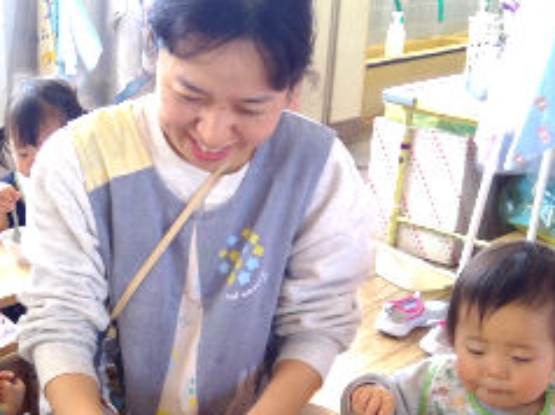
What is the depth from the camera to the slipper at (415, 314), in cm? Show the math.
Edges: (374, 325), (448, 304)
Physical span across the line of sight ~ 33.2 cm
Apparent span = sqrt((448 - 374)**2 + (325 - 304)**2) = 77 px
Focal length ~ 820 px
Distance = focal length * physical span / apparent span = 820 * 33.2 / 77 = 353.6 cm
